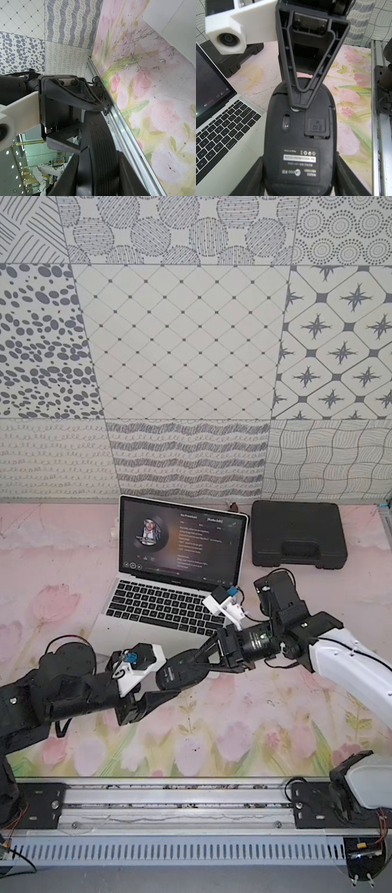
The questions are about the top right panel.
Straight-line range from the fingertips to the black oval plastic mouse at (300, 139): 0.030 m.
